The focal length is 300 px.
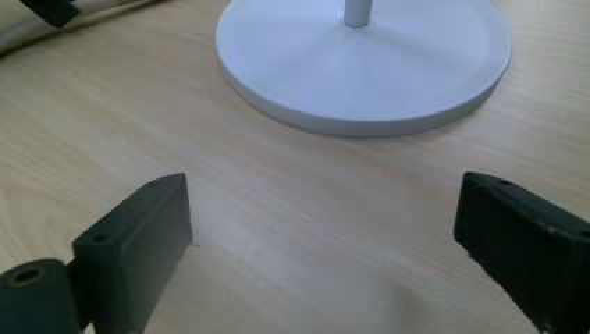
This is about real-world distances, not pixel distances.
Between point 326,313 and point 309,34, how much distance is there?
0.181 metres

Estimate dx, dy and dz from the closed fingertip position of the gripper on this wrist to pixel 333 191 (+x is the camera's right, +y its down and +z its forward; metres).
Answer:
(0.011, 0.006, 0.039)

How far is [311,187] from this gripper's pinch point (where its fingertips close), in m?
0.041

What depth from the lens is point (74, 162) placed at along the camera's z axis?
0.170 meters

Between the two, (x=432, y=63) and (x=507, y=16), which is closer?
(x=432, y=63)

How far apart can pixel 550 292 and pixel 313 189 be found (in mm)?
100

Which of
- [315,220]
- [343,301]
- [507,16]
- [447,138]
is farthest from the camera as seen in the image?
[507,16]

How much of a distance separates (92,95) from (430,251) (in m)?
0.226

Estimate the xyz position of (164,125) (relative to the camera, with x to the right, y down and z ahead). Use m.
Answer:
(-0.079, -0.025, 0.184)

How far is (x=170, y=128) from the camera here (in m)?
0.182

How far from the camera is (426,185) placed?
0.151 meters

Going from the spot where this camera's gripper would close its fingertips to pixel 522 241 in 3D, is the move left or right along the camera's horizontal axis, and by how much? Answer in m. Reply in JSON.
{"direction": "right", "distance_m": 0.046}

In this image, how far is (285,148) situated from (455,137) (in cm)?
9.5

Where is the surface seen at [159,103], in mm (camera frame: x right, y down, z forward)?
(-88, -41, 195)

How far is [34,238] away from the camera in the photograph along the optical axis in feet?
0.471

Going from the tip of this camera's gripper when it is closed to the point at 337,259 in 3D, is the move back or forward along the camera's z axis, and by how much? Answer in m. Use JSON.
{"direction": "forward", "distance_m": 0.019}

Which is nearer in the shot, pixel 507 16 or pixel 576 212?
pixel 576 212

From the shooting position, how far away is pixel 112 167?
0.546ft

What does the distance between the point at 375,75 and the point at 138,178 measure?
0.488 feet

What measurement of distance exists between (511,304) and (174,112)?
0.197m

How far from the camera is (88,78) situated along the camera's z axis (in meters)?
0.214

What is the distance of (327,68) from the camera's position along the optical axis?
192mm

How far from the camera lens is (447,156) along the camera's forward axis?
0.528ft

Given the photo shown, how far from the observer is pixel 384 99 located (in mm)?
173

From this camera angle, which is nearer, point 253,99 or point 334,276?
point 334,276

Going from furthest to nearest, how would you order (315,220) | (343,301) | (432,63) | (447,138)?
(432,63) > (447,138) > (315,220) > (343,301)

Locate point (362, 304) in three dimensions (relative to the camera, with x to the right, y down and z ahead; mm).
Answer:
(27, 55, 120)
